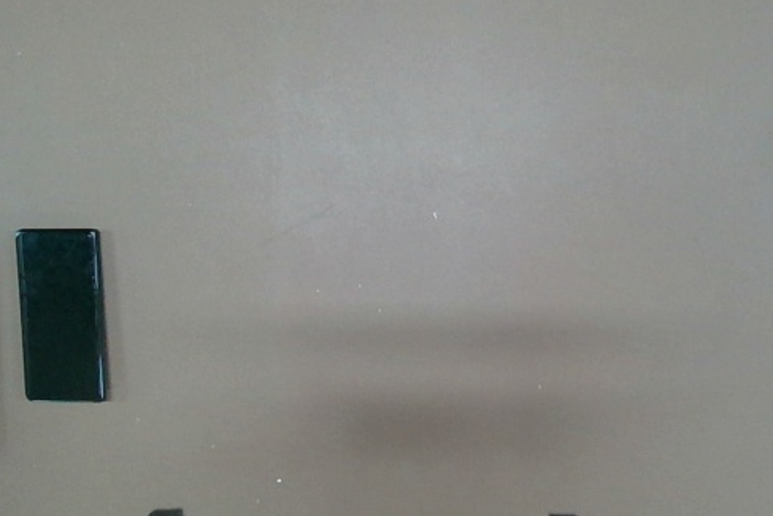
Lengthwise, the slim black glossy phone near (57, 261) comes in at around 0.157 m.
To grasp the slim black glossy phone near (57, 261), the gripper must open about 0.077 m.
